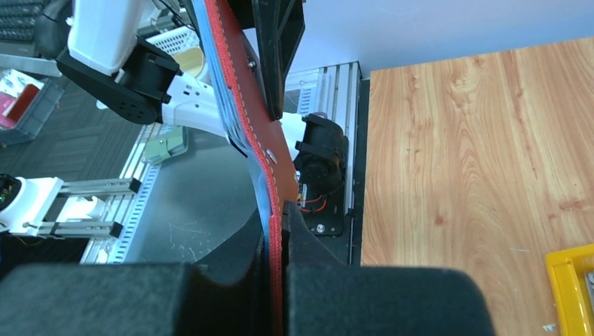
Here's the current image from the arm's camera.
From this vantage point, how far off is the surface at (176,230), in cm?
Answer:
About 65.2 cm.
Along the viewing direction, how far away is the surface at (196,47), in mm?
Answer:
About 764 mm.
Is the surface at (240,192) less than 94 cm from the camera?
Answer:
Yes.
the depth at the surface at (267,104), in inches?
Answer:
About 6.0 in.
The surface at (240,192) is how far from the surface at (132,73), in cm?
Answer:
About 30.9 cm.
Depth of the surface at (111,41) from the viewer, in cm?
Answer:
About 34.1 cm.
